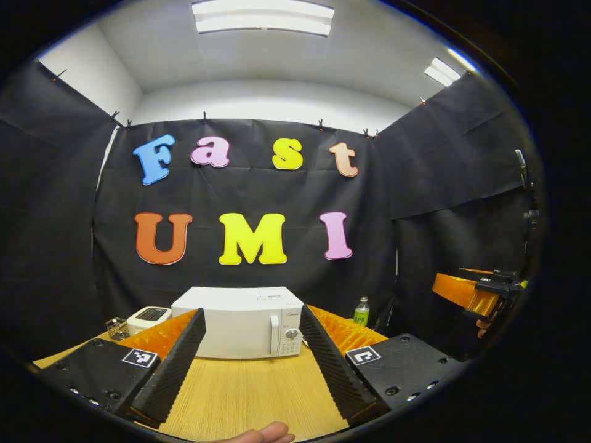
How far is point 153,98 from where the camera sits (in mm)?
1157

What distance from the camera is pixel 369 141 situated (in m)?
1.28

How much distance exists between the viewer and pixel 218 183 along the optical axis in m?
0.94

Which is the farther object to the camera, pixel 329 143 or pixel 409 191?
pixel 329 143

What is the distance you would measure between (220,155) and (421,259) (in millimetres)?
1281

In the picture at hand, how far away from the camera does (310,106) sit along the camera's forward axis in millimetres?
1605

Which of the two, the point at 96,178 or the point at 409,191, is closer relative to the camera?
the point at 96,178

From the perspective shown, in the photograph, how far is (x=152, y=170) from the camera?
2.658 feet

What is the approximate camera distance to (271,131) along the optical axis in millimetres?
1086

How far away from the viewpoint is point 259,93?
1523 mm

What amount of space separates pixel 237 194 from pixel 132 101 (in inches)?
60.79

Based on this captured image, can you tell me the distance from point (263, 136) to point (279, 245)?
72.7cm

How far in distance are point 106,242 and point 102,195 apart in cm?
29.1

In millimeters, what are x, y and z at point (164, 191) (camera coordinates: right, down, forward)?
(-650, -179, 822)

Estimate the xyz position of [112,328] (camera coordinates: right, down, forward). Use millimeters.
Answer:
(-572, 414, 333)

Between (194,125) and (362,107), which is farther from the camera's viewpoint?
(362,107)

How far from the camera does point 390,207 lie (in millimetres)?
1137

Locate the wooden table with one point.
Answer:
(244, 394)
